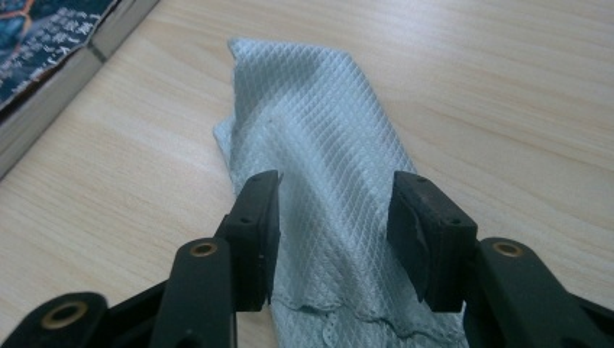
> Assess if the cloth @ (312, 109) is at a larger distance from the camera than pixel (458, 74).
no
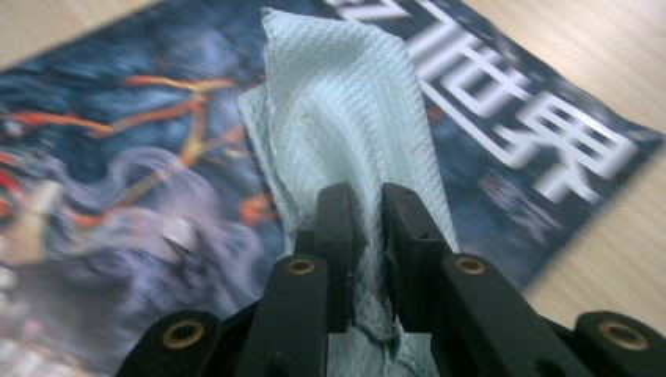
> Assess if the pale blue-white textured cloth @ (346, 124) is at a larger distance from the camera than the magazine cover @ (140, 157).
no
